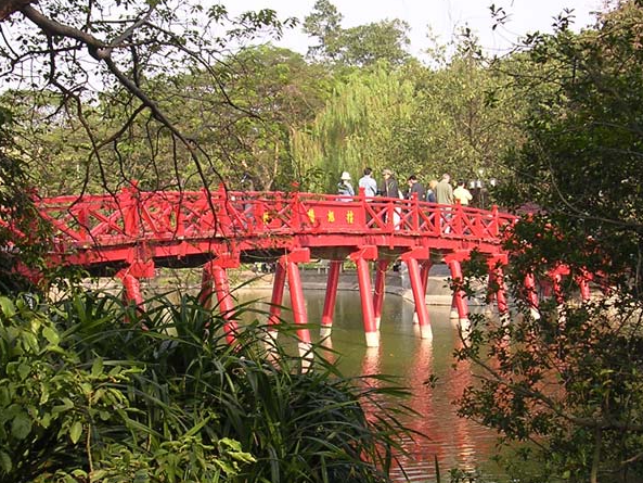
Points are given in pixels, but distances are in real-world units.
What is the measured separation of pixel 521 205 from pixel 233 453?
3010 millimetres

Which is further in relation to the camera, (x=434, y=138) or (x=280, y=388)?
(x=434, y=138)

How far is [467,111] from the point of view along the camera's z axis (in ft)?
98.7

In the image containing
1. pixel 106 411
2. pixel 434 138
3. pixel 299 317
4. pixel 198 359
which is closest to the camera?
pixel 106 411

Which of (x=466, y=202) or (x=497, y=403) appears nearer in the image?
(x=497, y=403)

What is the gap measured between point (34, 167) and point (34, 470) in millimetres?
3208

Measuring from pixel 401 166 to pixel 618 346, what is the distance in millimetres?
26701

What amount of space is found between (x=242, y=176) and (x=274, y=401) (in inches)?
61.7

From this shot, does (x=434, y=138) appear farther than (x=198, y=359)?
Yes

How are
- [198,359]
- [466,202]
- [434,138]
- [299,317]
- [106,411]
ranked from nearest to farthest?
1. [106,411]
2. [198,359]
3. [299,317]
4. [466,202]
5. [434,138]

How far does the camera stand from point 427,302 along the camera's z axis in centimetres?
3025

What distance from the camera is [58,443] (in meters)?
4.94

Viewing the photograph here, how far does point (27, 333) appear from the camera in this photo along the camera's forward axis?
4256 mm

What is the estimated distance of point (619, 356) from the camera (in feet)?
20.9

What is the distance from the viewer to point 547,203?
22.5ft

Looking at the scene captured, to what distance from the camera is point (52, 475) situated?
478 centimetres

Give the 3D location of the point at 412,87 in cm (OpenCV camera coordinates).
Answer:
(294, -498, 3953)

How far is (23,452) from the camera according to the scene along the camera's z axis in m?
4.76

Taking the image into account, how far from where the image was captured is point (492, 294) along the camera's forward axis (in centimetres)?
698

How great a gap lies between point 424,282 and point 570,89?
18582 mm

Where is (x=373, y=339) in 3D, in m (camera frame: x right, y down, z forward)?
(0.92, 1.73, 21.67)

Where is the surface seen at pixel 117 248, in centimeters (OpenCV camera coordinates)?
(-212, 7, 1260)

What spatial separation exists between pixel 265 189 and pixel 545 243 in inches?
78.5
